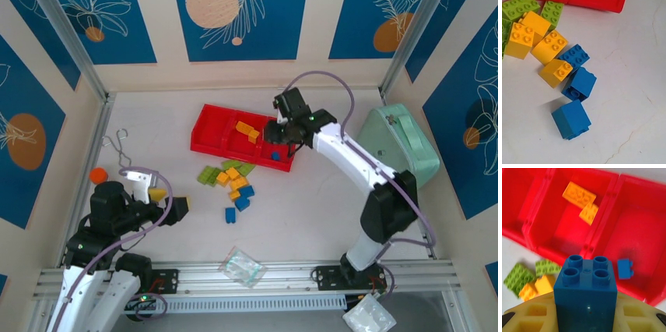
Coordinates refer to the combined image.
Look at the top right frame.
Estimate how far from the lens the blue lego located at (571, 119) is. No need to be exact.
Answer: 31 centimetres.
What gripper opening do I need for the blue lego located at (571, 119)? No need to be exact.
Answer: 4 centimetres, roughly.
